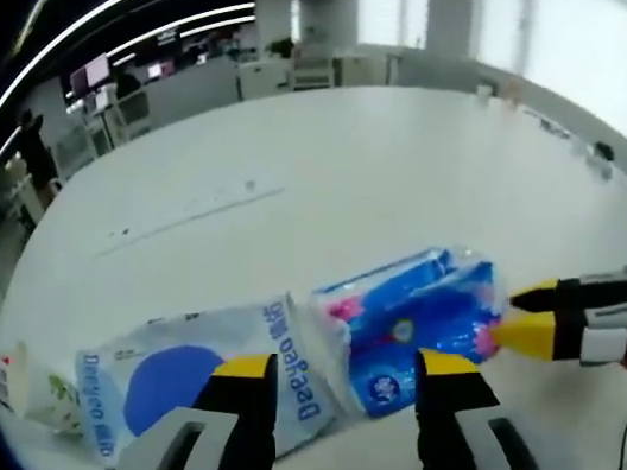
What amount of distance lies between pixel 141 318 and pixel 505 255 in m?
0.37

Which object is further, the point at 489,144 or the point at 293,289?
the point at 489,144

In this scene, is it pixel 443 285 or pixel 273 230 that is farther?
pixel 273 230

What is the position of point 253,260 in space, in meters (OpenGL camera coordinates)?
(-0.057, -0.024, -0.235)

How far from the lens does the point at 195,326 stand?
17.0 centimetres

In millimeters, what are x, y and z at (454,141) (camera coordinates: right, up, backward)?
(273, 190, -420)

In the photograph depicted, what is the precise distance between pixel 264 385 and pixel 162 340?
0.13m

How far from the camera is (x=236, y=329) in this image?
0.566ft

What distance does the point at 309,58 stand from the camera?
2392 millimetres

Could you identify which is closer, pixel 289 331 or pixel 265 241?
pixel 289 331

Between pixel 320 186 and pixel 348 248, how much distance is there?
0.11 m

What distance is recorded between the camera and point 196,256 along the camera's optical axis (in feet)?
0.80

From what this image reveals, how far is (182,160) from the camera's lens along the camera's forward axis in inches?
17.13

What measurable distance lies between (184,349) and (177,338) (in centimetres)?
1.2

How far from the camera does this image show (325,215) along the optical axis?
274 mm

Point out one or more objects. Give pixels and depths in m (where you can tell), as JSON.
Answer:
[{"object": "small carton", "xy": [23, 388]}, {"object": "pale bag", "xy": [201, 376], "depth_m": 0.144}, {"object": "blue plastic packet", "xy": [420, 325], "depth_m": 0.158}, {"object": "white table", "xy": [325, 169], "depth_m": 0.349}]

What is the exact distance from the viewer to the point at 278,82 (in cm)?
251.7

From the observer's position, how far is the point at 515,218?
0.25 meters
